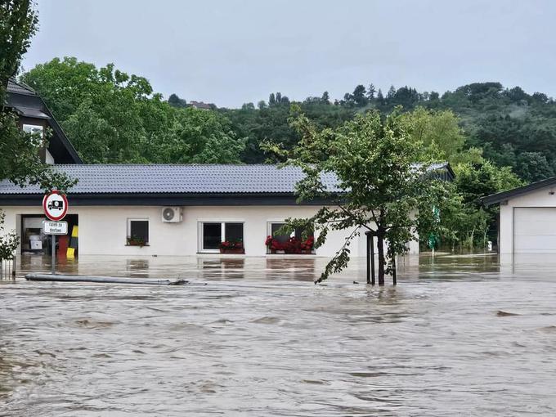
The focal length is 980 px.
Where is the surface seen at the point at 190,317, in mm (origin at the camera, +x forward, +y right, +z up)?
(17578, -1571, -1951)

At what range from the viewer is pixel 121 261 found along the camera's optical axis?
39906 millimetres

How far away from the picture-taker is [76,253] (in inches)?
1850

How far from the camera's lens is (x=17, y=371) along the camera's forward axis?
1173cm

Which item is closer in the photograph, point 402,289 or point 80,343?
point 80,343

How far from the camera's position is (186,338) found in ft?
48.8

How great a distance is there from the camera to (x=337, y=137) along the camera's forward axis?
80.6 ft

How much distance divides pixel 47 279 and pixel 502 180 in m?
42.5

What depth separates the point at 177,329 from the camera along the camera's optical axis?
15852 mm

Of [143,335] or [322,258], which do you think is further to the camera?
[322,258]

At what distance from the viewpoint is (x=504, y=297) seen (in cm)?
2177

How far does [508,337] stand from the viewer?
14836 mm

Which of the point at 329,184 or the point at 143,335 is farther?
the point at 329,184

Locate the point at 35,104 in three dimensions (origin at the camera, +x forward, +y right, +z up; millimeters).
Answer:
(52312, -12896, 5546)

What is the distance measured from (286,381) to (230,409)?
65.5 inches

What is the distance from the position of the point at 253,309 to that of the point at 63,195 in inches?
467

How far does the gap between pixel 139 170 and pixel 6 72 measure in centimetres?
3245

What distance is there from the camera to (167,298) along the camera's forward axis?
21641mm

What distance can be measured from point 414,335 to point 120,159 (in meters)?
65.0

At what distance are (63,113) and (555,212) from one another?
4403 centimetres

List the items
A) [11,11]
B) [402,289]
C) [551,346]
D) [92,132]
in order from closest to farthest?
[551,346] → [11,11] → [402,289] → [92,132]

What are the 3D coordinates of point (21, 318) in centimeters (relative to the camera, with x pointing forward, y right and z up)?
(1759, -459, -197)

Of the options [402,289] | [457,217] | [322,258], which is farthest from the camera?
[457,217]
